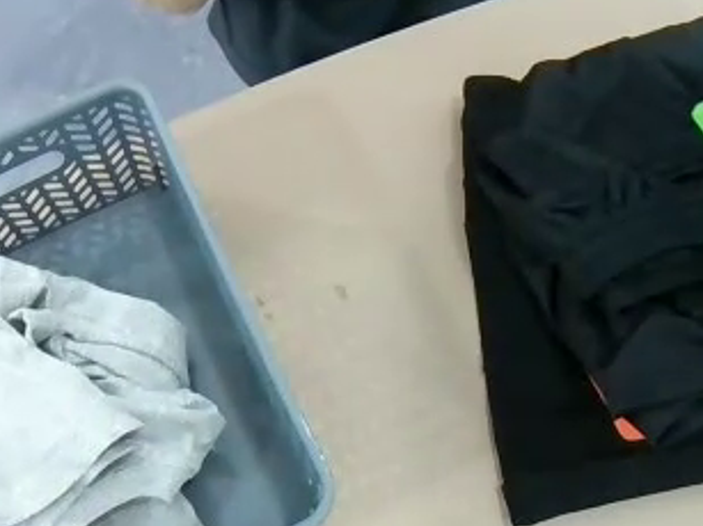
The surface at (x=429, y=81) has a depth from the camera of 658 millimeters.
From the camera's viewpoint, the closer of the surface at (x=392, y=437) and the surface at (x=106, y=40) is the surface at (x=392, y=437).
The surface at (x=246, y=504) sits 527 millimeters from the camera.
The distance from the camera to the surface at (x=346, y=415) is 555 millimeters.
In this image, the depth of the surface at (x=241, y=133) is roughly 639 millimeters.
